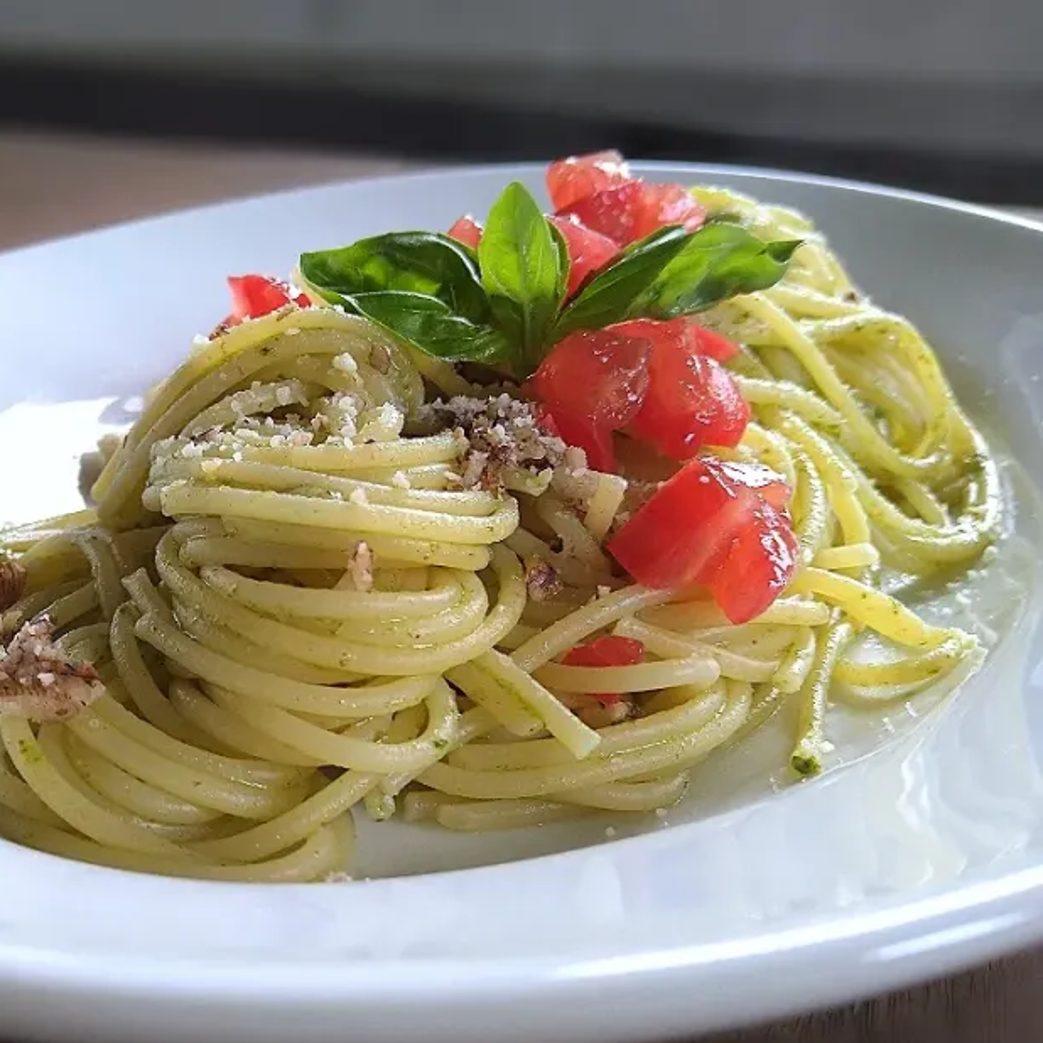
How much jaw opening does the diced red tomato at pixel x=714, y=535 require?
Approximately 2.1 centimetres
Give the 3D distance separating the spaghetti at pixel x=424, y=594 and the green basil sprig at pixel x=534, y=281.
Approximately 4.0 centimetres
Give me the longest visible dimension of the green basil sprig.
Approximately 5.7 centimetres
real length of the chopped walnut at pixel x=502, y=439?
Approximately 1.9 centimetres
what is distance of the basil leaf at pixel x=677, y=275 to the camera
Approximately 27.7 centimetres
